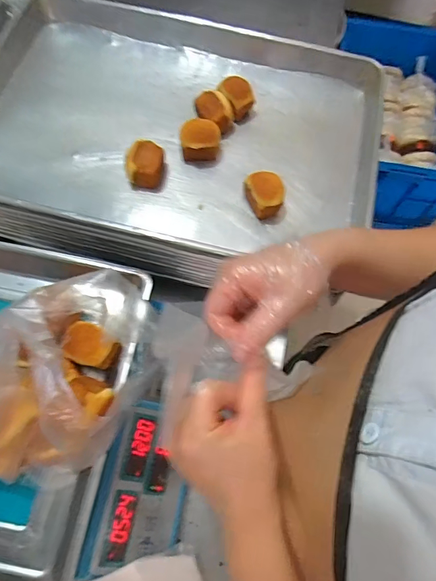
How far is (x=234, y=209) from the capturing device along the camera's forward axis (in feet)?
1.88

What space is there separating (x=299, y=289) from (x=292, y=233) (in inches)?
11.01

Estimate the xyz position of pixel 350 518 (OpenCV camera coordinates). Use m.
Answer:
(0.070, 0.120, 0.207)

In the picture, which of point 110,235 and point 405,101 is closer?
point 110,235

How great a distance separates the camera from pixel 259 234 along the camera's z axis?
21.92 inches

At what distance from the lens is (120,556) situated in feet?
1.49

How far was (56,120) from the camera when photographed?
0.62 metres

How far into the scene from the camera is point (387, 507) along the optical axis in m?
0.19

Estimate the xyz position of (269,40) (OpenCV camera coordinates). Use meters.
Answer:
(0.085, -0.410, 0.644)

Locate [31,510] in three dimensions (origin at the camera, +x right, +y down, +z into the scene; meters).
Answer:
(-0.204, 0.240, 0.428)

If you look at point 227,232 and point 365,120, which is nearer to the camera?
point 227,232

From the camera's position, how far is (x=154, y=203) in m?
0.57

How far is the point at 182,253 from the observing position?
52.3cm

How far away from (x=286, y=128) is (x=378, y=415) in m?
0.53

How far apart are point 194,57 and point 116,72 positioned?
13.7 cm

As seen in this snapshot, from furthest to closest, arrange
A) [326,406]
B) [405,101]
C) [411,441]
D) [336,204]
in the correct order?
1. [405,101]
2. [336,204]
3. [326,406]
4. [411,441]

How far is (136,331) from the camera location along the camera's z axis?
1.421 feet

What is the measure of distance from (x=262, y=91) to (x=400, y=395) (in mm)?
586

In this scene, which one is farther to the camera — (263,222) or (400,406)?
(263,222)

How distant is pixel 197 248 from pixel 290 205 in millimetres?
169

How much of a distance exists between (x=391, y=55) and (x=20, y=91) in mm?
1234

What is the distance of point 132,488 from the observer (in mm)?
478

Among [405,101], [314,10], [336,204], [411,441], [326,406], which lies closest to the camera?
[411,441]
